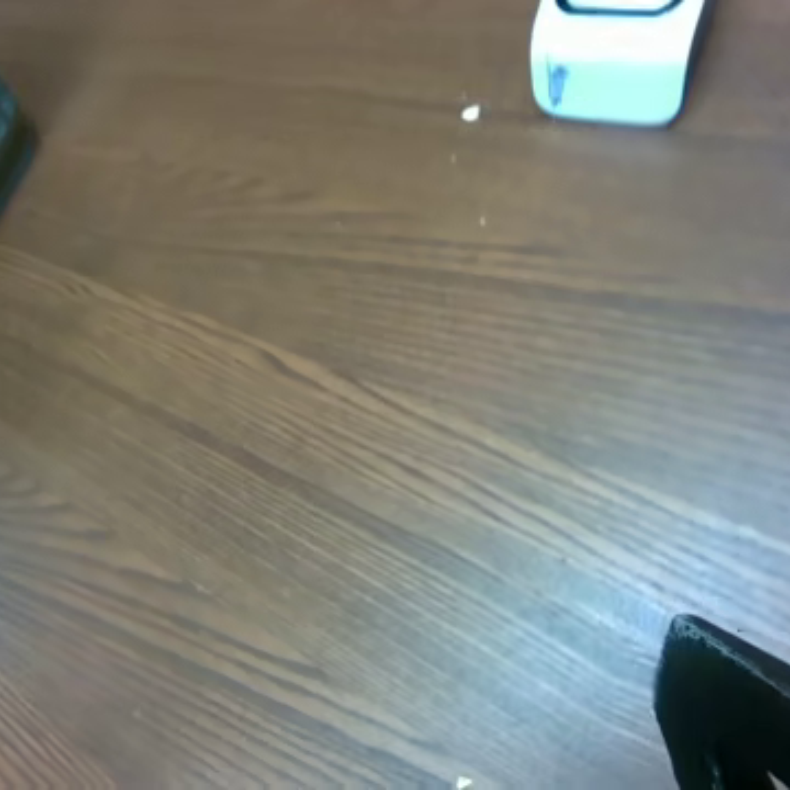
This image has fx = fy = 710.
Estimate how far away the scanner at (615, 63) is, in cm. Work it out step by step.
Actual size ≈ 9.1 cm
Edges: (529, 63), (694, 63)
Apparent size = 694 - 529 = 165 px
Depth = focal length × actual size / apparent size = 710 × 9.1 / 165 = 39.2 cm
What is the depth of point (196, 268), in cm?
54.8
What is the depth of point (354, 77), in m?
0.56
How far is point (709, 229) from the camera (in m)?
0.40
